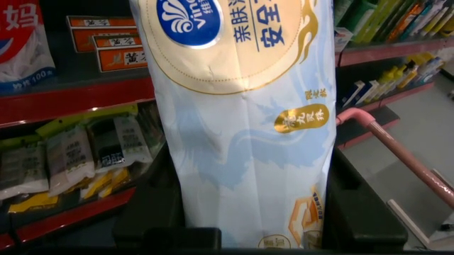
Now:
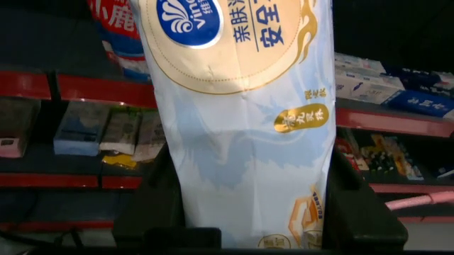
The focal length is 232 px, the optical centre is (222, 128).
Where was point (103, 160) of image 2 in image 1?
[10, 211]
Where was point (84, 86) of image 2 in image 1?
out of view
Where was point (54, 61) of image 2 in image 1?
out of view
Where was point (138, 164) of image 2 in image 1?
[61, 198]
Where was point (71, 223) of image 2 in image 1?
out of view
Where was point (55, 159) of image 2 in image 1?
out of view
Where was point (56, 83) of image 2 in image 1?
out of view
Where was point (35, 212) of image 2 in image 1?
out of view
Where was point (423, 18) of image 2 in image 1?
out of view
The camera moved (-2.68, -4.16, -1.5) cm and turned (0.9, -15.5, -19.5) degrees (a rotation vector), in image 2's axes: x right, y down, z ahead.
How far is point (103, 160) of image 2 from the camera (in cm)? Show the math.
Match in image 1: (10, 211)
Lens distortion: small
Without the rotation = (10, 211) rotated by (-0.9, 15.5, 19.5) degrees = (91, 147)
Shift in y = 147 - 160 = -13 px
Pixels from centre = 147 - 128 = 19 px
Depth = (focal length × move down - pixels from centre × move ahead) / shift = (232 × (-4.16) - 19 × (-1.5)) / (-13) = (-965.12 - (-28.5)) / (-13) = -936.62 / (-13) = 72.0 cm
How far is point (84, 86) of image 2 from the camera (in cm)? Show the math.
Match in image 1: out of view, so can't triangulate
Estimated depth ≈ 36.4 cm
